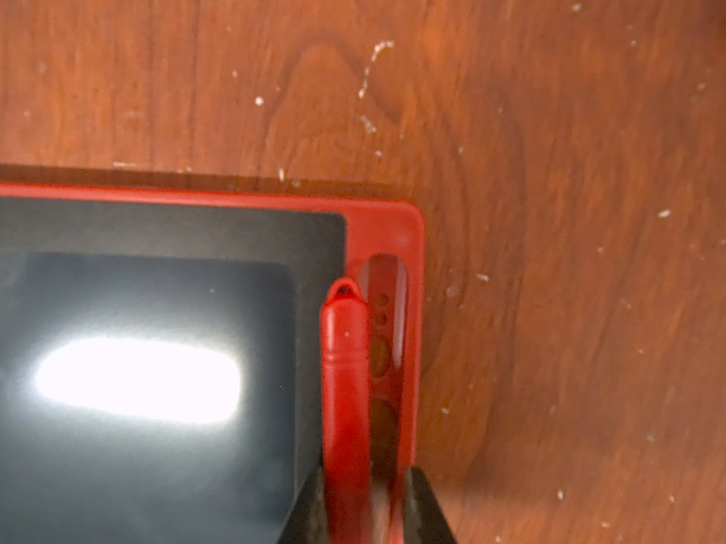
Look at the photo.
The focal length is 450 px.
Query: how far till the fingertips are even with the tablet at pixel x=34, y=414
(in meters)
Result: 0.006 meters
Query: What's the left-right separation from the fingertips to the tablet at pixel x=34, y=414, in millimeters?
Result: Left: 71 millimeters
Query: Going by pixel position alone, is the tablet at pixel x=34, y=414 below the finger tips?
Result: No
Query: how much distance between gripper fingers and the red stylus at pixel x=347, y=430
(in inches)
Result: 0.8 inches
